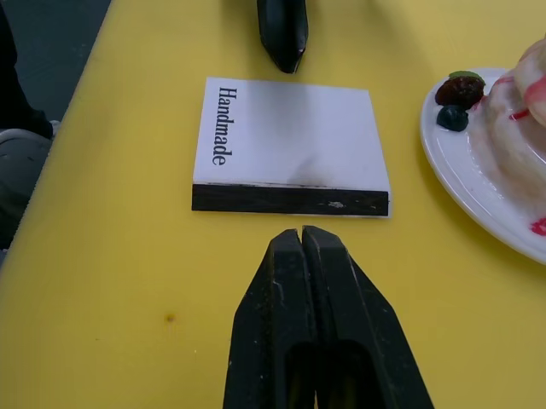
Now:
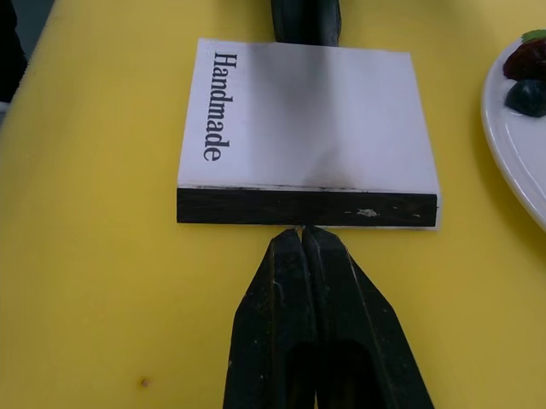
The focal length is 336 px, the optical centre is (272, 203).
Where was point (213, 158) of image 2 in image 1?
[220, 163]
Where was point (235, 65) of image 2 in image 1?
[235, 96]
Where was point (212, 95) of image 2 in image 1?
[218, 118]
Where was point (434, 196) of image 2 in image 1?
[386, 192]
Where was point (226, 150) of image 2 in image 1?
[229, 157]
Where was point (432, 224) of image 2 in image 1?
[386, 214]
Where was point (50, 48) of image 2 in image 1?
[89, 84]
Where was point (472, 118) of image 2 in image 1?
[414, 134]
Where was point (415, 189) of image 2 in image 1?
[371, 184]
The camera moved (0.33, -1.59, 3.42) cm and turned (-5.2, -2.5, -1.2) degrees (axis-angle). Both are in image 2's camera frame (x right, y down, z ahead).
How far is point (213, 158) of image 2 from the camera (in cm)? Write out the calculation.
In image 1: (220, 163)
Lens distortion: small
Corrected for the turn = (220, 163) rotated by (5.2, 2.5, 1.2) degrees = (235, 131)
Shift in y = 131 - 158 = -27 px
Pixels from centre = 131 - 203 = -72 px
Depth = (focal length * move down - pixels from centre * move ahead) / shift = (336 * (-1.59) - (-72) * 3.42) / (-27) = (-534.24 - (-246.24)) / (-27) = -288 / (-27) = 10.7 cm
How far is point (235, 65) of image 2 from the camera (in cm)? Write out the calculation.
In image 1: (235, 96)
Lens distortion: small
Corrected for the turn = (235, 96) rotated by (5.2, 2.5, 1.2) degrees = (251, 61)
Shift in x = 251 - 235 = 16 px
Pixels from centre = 251 - 272 = -21 px
Depth = (focal length * move right - pixels from centre * move ahead) / shift = (336 * 0.33 - (-21) * 3.42) / 16 = (110.88 - (-71.82)) / 16 = 182.7 / 16 = 11.4 cm
